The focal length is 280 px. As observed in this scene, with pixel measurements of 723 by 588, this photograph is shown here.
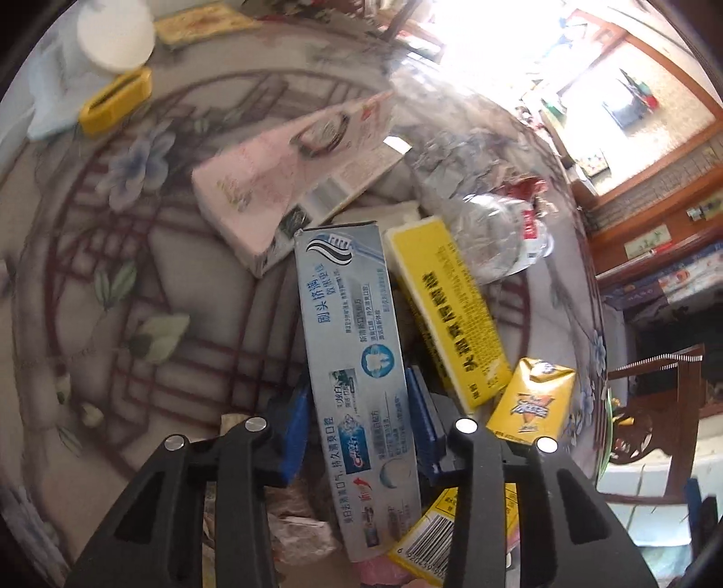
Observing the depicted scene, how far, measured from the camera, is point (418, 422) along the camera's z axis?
0.090 m

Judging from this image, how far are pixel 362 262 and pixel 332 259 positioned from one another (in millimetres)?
12

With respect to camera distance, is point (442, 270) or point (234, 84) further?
point (234, 84)

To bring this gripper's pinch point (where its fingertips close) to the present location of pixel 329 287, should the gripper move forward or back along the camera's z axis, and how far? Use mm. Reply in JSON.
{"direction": "back", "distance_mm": 23}

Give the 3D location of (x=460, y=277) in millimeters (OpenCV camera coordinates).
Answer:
(55, -15, 149)

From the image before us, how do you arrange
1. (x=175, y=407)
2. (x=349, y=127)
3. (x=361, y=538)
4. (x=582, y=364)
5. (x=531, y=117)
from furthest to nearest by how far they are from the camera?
(x=531, y=117) > (x=582, y=364) > (x=349, y=127) > (x=175, y=407) > (x=361, y=538)

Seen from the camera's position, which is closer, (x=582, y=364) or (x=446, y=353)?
(x=446, y=353)

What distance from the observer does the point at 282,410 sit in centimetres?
8.6

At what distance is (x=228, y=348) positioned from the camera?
14.0cm

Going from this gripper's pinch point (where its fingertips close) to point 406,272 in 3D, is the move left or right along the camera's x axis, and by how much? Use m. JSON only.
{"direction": "right", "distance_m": 0.024}

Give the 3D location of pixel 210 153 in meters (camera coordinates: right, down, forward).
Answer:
(-0.116, -0.116, 0.166)

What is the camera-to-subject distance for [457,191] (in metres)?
0.188

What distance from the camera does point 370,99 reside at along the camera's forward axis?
0.485 ft

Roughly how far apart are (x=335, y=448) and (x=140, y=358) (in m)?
0.120

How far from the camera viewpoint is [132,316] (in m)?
0.122

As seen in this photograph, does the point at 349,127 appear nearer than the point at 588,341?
Yes

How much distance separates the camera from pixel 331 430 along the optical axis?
9.5cm

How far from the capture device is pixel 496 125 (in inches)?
14.09

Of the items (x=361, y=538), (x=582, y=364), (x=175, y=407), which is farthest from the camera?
(x=582, y=364)

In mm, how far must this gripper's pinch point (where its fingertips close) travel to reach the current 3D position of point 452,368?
47

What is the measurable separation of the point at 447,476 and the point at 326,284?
0.080m

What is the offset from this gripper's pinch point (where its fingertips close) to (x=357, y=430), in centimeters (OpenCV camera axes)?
(-0.2, 1.2, -3.3)

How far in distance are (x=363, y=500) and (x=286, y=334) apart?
98mm

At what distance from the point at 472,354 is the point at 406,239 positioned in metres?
0.072

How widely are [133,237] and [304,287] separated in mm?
135

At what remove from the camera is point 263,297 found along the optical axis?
0.156 meters

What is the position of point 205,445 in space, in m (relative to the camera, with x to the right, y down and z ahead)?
(-0.049, 0.044, 0.069)
